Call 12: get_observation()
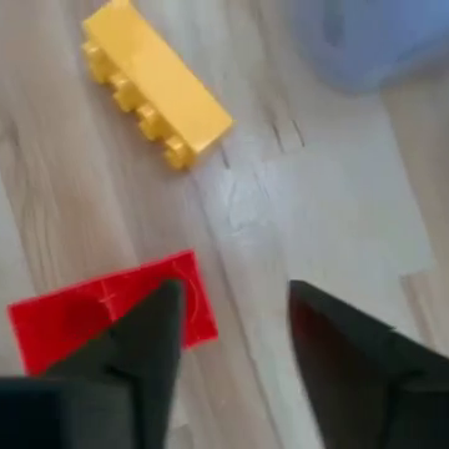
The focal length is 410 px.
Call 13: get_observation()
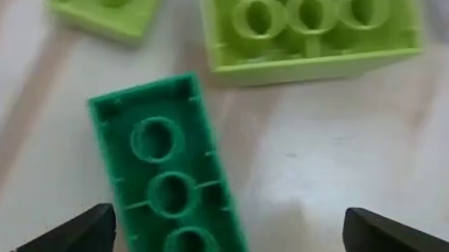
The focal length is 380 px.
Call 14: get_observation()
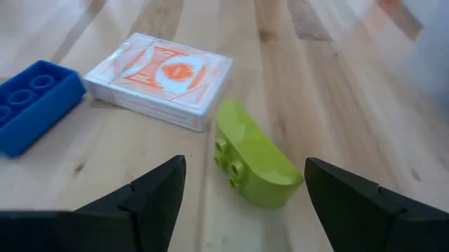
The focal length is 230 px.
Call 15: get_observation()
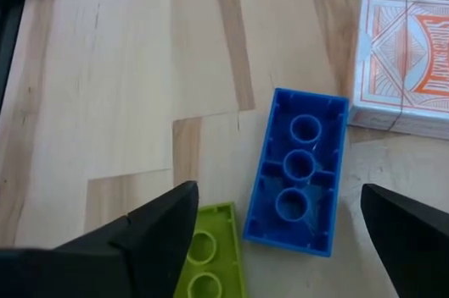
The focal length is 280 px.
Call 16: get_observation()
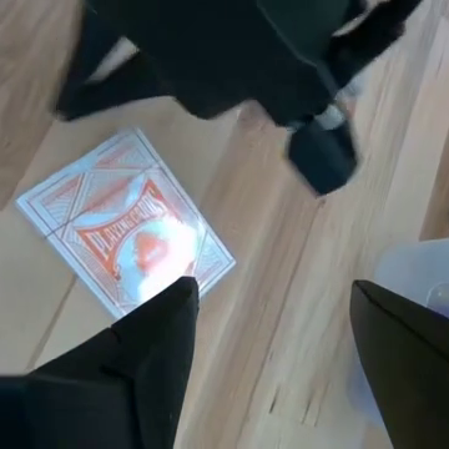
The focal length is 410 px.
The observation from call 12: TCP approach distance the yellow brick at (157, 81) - 0.063m
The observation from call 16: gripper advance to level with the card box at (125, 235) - 0.104m
